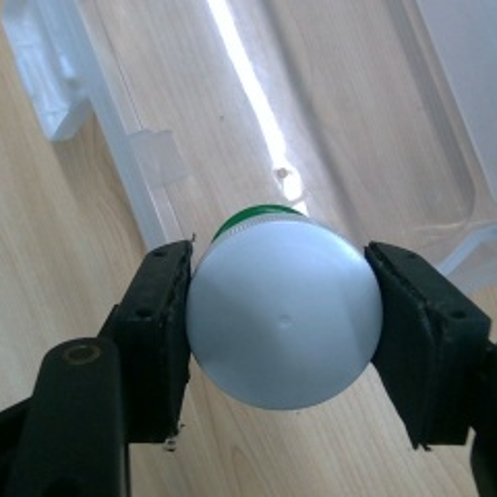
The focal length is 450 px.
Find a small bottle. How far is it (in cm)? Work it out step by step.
Pixel: (284, 311)
Endpoints: (199, 268), (368, 361)
Size in the image = sqrt((368 - 199)^2 + (361 - 268)^2) = 193 px
Physical size ≈ 3.8 cm
Distance = focal length * physical size / size in the image = 450 * 3.8 / 193 = 8.9 cm
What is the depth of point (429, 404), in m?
0.073
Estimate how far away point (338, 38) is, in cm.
27.4
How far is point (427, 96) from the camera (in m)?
0.276
